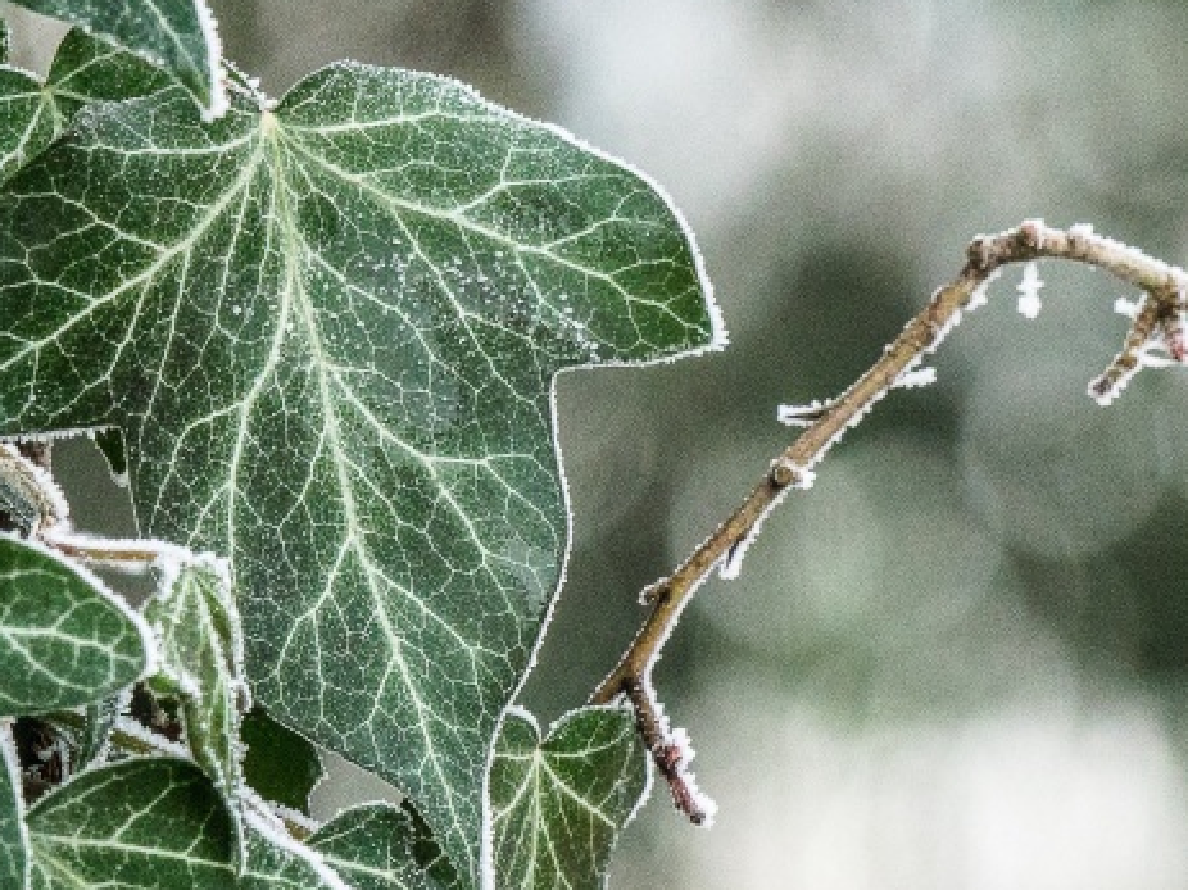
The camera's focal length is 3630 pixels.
distance from camera to the point at (286,211)? Answer: About 0.274 m.
If you measured straight from the ivy leaf seen at (337,380) to the point at (201,393) with a ruler, what would you get? Answer: About 0.010 m.
What's the range from the camera to the point at (201,393)? Answer: About 0.268 m.
